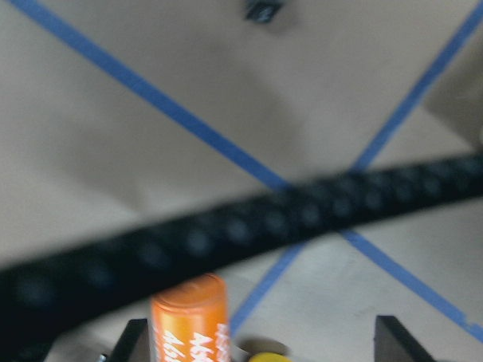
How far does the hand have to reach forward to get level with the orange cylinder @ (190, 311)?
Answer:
~55 millimetres
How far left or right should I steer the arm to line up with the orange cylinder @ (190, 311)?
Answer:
36 millimetres to the left
